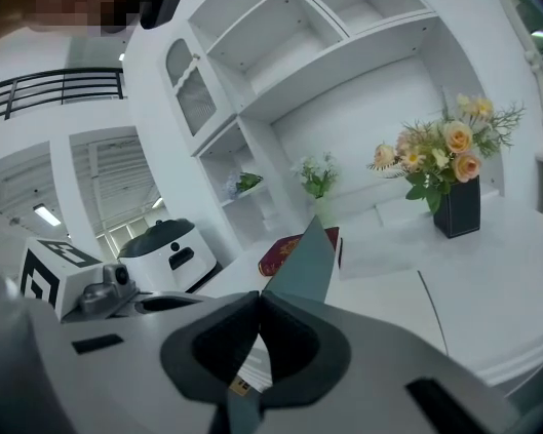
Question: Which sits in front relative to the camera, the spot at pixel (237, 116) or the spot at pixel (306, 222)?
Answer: I'd say the spot at pixel (237, 116).

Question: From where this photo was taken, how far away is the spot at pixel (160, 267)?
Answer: I'd say 69.9 cm.

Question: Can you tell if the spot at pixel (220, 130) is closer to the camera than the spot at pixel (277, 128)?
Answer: Yes.

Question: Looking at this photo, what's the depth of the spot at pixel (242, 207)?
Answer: Depth: 76.2 cm.

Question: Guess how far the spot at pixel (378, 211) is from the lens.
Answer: About 50.9 cm.

